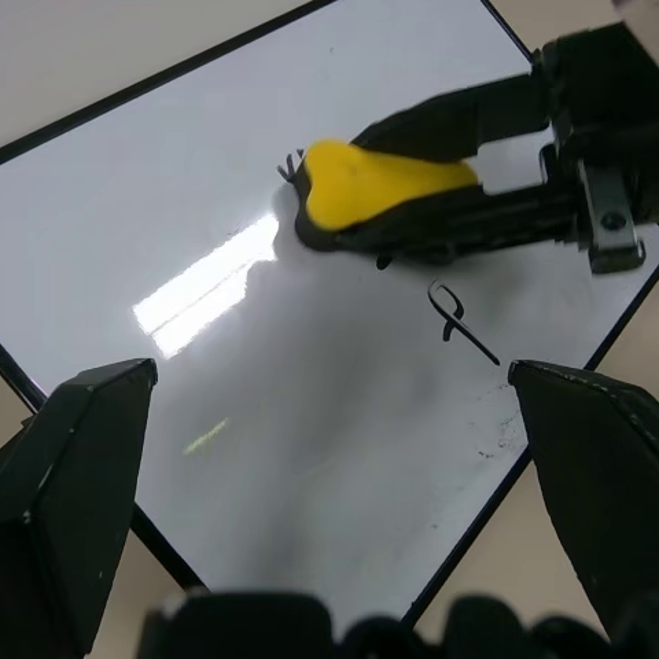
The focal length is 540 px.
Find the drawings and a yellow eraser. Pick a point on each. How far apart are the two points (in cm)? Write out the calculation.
Drawings: at (449, 309), depth: about 19.6 cm
Yellow eraser: at (380, 192), depth: about 17.5 cm
Difference across the image: about 4.6 cm
Depth difference = 19.6 - 17.5 = 2.1 cm
Total distance = sqrt(difference across the image^2 + depth difference^2) = sqrt(4.6^2 + 2.1^2) = 5.1 cm
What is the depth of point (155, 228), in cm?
16.5
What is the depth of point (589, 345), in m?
0.213
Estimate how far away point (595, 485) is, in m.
0.078
